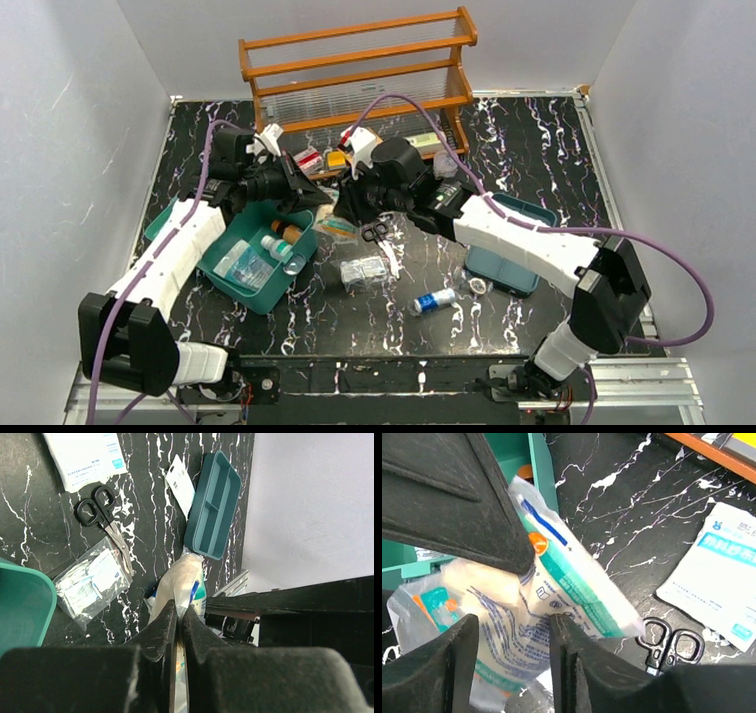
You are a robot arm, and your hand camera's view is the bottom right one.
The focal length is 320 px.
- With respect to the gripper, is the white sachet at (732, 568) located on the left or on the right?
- right
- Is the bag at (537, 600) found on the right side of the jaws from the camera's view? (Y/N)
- Y
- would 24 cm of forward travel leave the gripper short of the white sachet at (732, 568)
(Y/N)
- N
